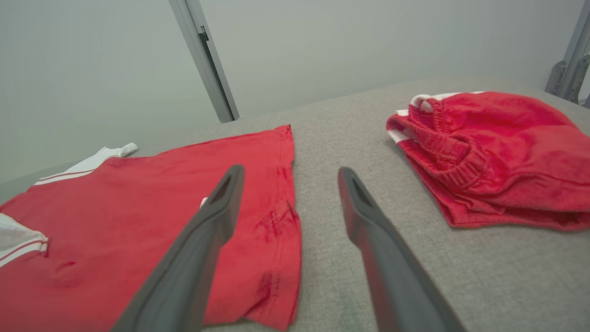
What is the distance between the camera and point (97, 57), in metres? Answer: about 0.588 meters
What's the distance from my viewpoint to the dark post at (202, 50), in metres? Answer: about 0.613 meters
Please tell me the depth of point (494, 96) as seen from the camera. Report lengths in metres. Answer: about 0.237 meters
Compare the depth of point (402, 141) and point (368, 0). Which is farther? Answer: point (368, 0)
